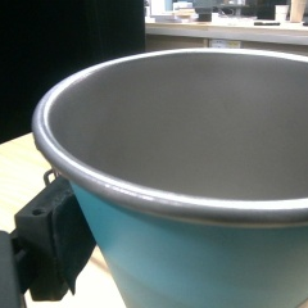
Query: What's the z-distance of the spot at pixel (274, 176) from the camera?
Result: Around 0.122 m.
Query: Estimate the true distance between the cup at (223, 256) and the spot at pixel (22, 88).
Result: Around 1.168 m.
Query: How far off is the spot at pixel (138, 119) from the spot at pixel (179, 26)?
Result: Around 1.744 m.
